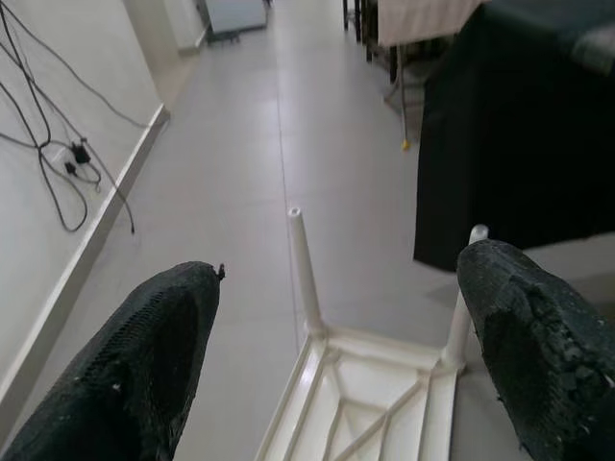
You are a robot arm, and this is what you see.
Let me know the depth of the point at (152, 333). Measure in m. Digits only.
0.07
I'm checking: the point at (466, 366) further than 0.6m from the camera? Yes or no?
yes
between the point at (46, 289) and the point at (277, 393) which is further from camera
point at (46, 289)
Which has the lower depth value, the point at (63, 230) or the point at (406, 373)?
point at (406, 373)
